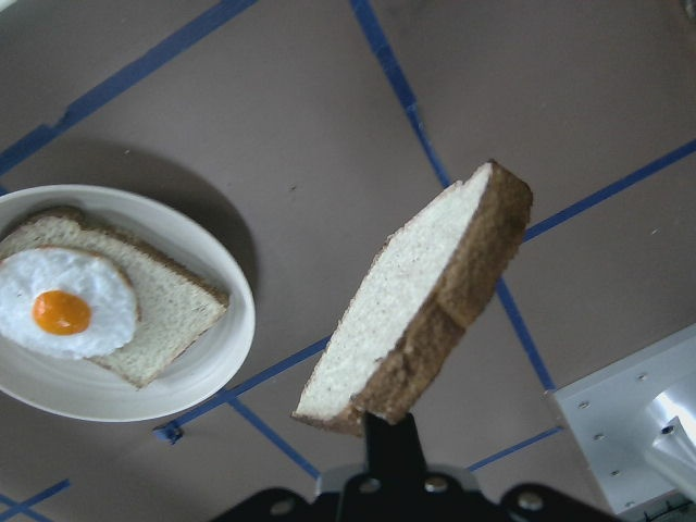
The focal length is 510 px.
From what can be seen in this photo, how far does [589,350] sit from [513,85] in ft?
0.88

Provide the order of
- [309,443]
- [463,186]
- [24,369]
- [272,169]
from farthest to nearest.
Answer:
1. [309,443]
2. [24,369]
3. [272,169]
4. [463,186]

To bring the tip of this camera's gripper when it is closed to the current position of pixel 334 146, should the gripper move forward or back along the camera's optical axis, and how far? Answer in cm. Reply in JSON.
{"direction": "forward", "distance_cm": 16.5}

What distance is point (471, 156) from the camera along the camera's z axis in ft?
1.12

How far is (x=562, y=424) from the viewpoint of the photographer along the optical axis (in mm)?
510

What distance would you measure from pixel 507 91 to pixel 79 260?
0.950 feet

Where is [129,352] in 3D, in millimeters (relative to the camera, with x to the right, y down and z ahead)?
(-160, 67, 367)

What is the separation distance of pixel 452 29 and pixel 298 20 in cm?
9.0

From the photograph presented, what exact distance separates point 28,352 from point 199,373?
12.0cm

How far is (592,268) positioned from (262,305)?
266mm

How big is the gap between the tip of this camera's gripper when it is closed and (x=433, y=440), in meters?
0.37

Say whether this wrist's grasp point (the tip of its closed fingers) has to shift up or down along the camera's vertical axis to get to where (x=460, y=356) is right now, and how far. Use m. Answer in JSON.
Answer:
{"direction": "down", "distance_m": 0.026}

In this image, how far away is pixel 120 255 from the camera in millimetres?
324

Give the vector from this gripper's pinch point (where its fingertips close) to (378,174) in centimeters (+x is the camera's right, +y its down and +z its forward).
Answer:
(0.8, -11.6, 18.0)

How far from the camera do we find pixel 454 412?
483 mm

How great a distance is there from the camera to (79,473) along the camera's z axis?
45.5 cm

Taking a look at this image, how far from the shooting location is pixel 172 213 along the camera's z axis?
0.31m

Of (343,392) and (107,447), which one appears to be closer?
(343,392)

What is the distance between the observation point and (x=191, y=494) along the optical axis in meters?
0.49

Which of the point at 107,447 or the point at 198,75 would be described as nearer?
the point at 198,75

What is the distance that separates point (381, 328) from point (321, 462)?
0.39m

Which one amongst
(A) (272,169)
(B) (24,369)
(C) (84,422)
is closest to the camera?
(A) (272,169)

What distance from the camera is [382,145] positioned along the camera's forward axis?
1.080 ft

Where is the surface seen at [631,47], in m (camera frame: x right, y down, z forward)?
(0.178, -0.135, 0.318)

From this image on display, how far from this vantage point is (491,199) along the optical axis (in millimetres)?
125

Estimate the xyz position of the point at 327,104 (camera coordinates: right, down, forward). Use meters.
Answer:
(-0.014, -0.096, 0.310)
